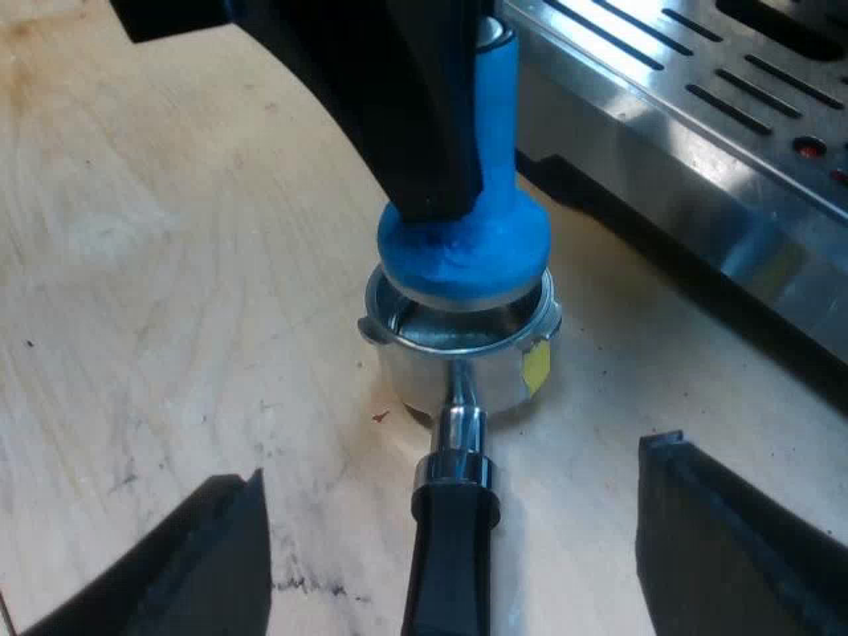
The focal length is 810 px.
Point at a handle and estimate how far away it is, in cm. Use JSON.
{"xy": [457, 516], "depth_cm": 22.1}
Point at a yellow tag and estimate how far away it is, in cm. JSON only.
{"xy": [537, 358], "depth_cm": 24.8}
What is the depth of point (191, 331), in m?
0.300
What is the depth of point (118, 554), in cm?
24.5
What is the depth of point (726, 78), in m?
0.298
